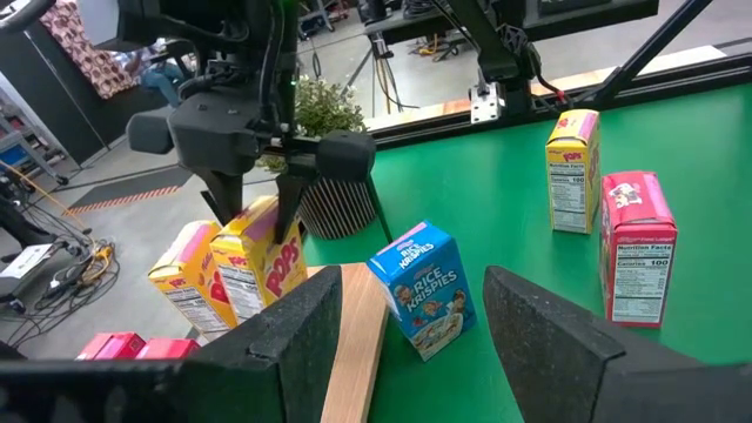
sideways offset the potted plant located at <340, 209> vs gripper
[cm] left 6.8
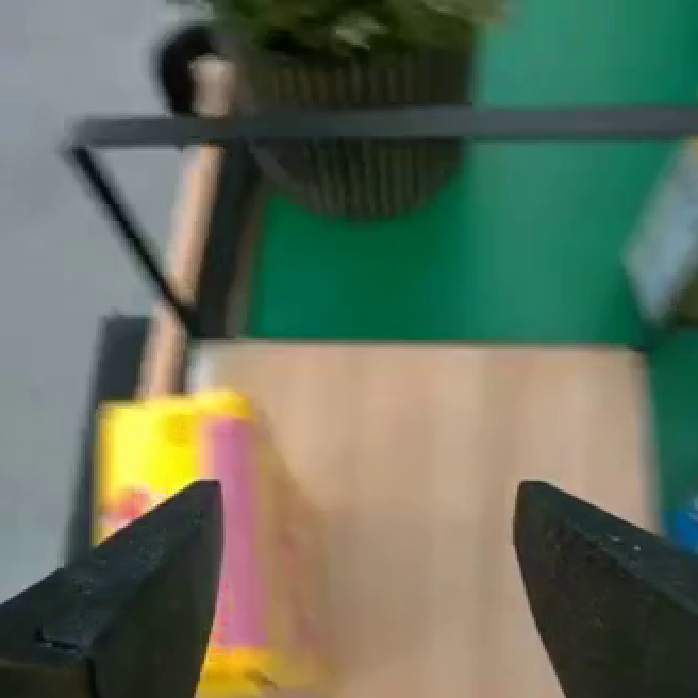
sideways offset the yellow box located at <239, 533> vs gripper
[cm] left 2.6
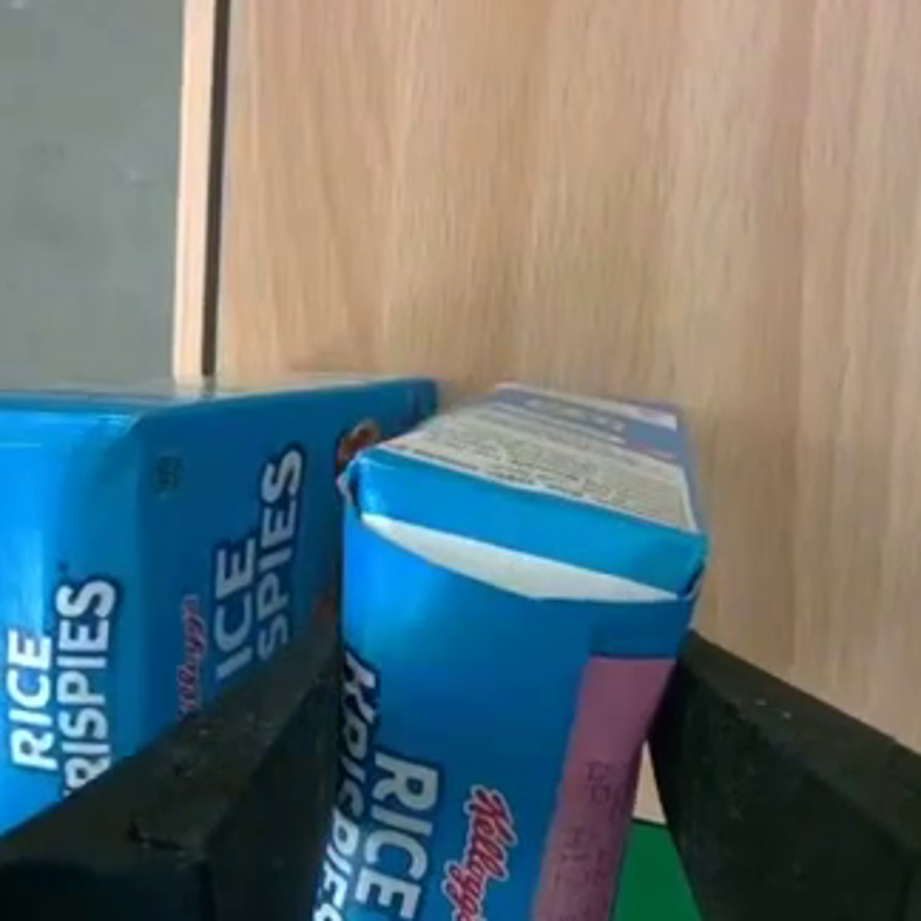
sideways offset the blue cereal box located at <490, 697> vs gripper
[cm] left 0.2
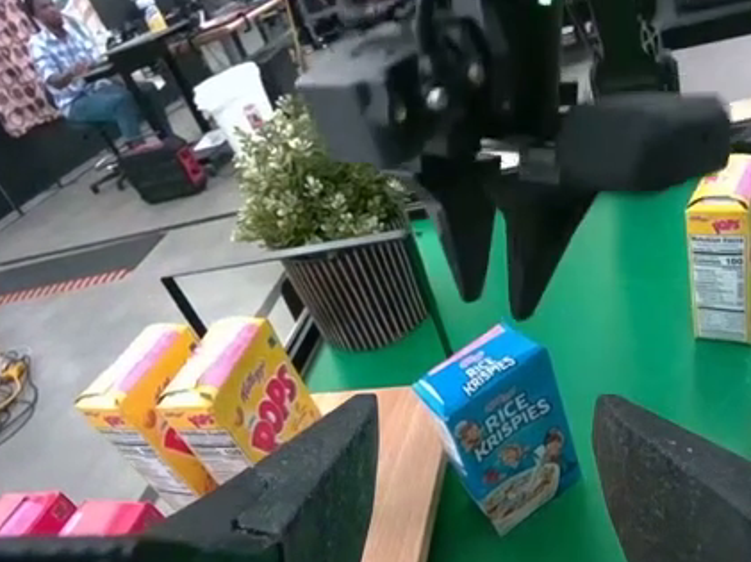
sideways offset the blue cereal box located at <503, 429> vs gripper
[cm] right 3.0
